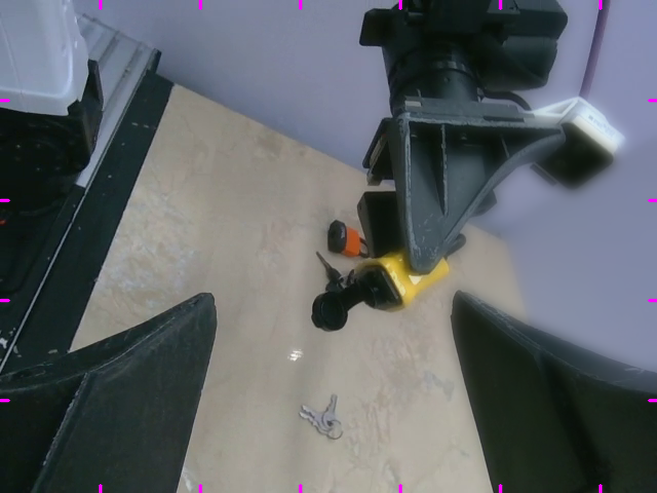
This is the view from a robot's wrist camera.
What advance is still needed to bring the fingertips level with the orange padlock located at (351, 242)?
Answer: 29.4 cm
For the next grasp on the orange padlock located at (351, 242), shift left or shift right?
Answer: right
